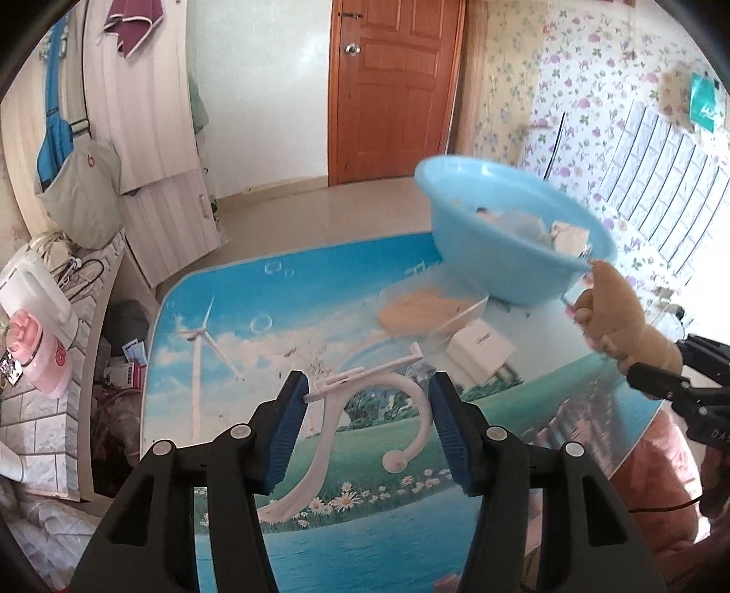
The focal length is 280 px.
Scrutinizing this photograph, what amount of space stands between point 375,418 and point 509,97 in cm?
181.8

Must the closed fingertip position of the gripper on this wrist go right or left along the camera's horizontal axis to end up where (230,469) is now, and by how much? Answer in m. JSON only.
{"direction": "left", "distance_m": 0.034}

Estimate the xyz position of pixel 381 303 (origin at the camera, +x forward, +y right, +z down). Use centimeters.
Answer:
(26.1, 1.3, -0.3)

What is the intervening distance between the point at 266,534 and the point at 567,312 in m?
0.355

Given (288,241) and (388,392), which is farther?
(288,241)

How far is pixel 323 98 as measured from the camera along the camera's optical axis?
1189 millimetres

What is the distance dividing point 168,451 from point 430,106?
1.962 m

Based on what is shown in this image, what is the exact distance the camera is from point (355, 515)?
136 millimetres

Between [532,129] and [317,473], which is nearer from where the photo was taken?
[317,473]

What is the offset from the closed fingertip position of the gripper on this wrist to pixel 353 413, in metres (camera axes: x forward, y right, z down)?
(0.055, -0.009, 0.040)

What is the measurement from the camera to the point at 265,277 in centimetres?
28.1

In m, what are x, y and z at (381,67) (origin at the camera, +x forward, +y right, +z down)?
(1.144, 0.080, -1.326)

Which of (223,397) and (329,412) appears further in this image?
(223,397)

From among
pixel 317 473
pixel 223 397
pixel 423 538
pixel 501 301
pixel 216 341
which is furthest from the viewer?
pixel 501 301

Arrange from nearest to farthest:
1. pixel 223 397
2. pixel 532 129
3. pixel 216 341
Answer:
pixel 223 397, pixel 216 341, pixel 532 129

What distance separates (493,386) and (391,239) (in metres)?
0.210

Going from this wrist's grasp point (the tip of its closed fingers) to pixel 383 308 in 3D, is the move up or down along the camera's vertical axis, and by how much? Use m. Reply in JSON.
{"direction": "up", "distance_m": 0.033}

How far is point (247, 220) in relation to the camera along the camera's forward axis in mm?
1321

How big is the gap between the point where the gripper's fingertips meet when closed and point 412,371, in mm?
90

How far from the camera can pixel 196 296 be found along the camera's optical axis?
0.258m

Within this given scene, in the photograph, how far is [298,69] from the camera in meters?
1.005

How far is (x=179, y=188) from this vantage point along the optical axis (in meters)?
0.710

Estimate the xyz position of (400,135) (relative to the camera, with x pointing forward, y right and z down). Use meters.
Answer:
(1.527, 0.211, -1.075)

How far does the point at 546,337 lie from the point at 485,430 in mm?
218

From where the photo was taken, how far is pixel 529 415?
0.184m

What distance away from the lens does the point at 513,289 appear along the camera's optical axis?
0.238 m

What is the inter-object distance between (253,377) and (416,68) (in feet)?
5.947
